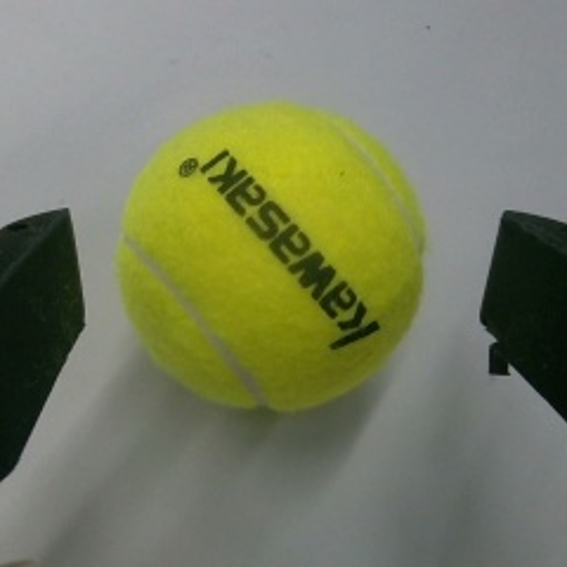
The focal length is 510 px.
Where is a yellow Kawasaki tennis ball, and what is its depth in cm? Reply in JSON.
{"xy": [272, 244], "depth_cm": 8.5}
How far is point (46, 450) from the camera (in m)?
0.12
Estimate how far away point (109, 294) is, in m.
0.14
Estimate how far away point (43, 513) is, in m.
0.12
